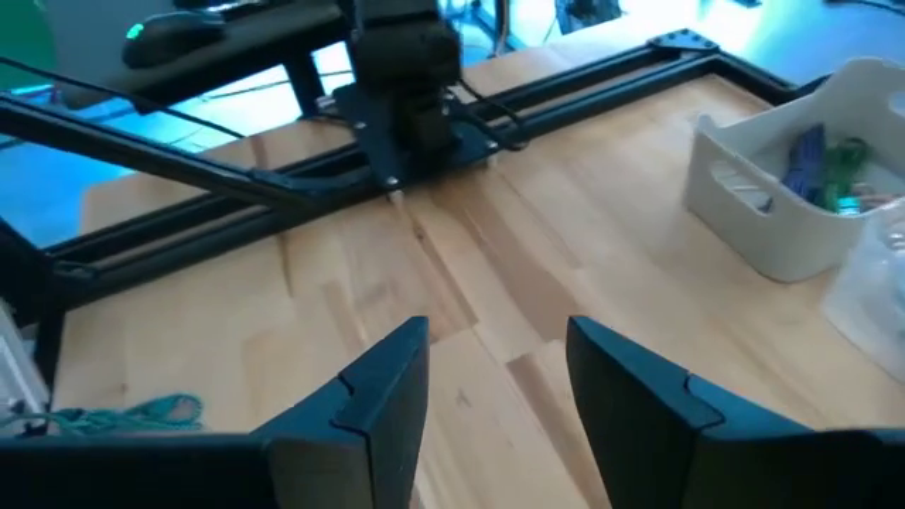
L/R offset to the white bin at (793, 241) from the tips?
right by 8.7 in
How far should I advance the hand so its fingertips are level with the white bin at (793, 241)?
8.1 in
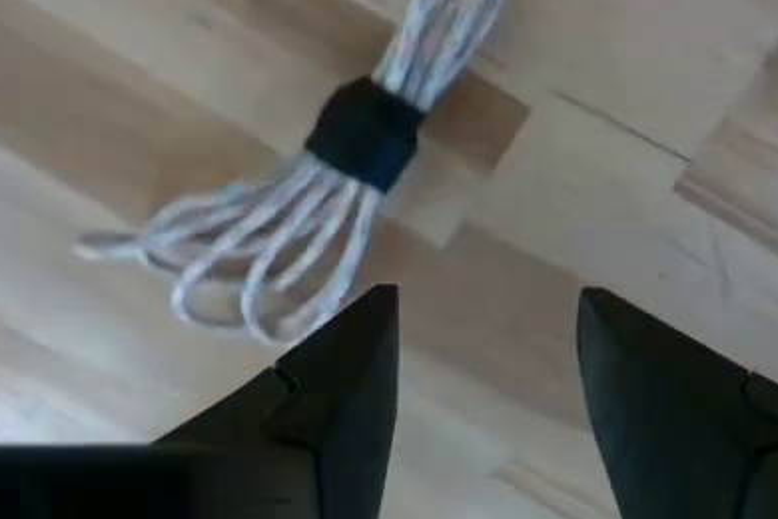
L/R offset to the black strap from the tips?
left by 1.1 in
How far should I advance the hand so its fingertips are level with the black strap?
2.2 in
